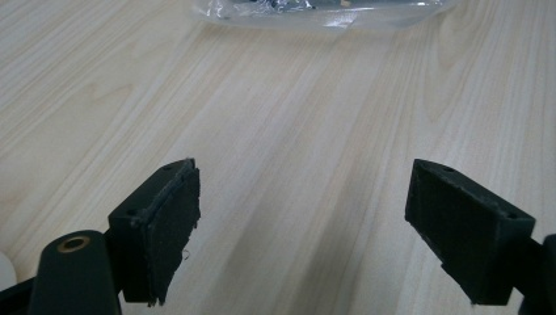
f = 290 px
Input: Could you estimate how far pixel <45, 100> is from the camera?
(1) 0.305 m
(2) 0.167 m
Output: 2
Input: From the camera's point of view, is pixel <92, 47> more than 0.44 m away?
(1) No
(2) Yes
Output: 1
Input: What distance is there between pixel <432, 271> and pixel <45, 100>?
(1) 0.618 m
(2) 0.373 m
(3) 1.021 m
(4) 0.226 m
Output: 4
Input: What's the straight distance from pixel <39, 16> over to pixel <92, 47>?
(1) 0.055 m
(2) 0.081 m
Output: 1
Input: Can you tell how far pixel <539, 164> is from the camera?
(1) 0.147 m
(2) 0.283 m
Output: 1
Input: Of pixel <432, 271> and pixel <39, 16>, which is a longer way from the camera?
(1) pixel <432, 271>
(2) pixel <39, 16>
Output: 2
Input: depth from camera for pixel <340, 71>
(1) 0.084 m
(2) 0.175 m
(3) 0.771 m
(4) 0.367 m
Output: 2
